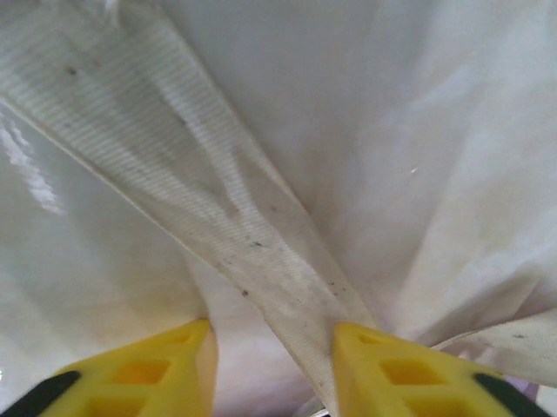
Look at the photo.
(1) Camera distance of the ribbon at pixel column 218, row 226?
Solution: I'd say 0.068 m.
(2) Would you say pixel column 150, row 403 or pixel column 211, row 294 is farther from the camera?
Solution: Pixel column 211, row 294 is farther.
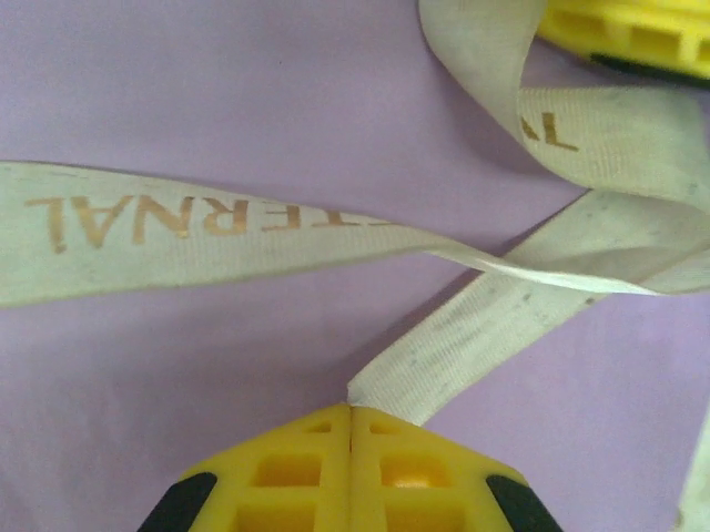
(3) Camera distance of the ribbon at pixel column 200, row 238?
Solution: I'd say 0.097 m.
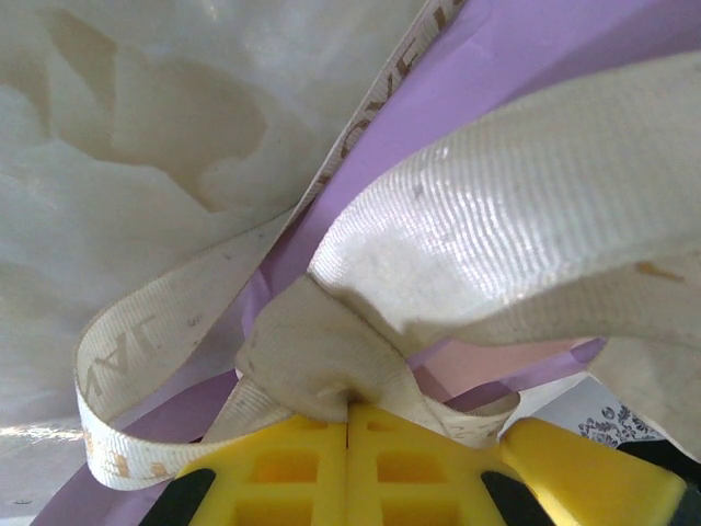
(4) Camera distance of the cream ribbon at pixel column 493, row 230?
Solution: I'd say 0.062 m.
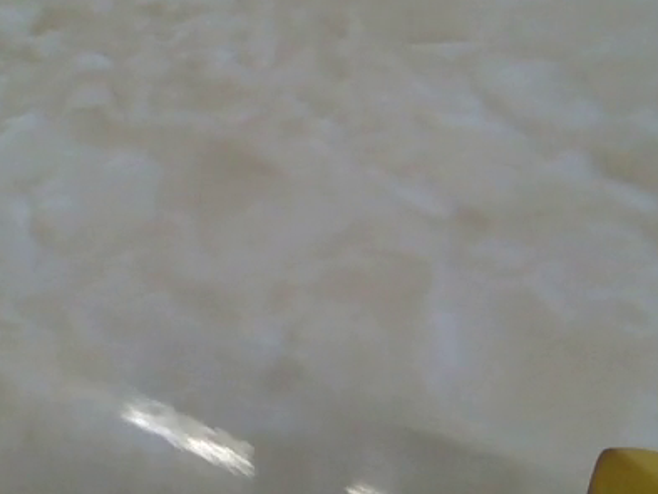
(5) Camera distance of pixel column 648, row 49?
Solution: I'd say 0.244 m.
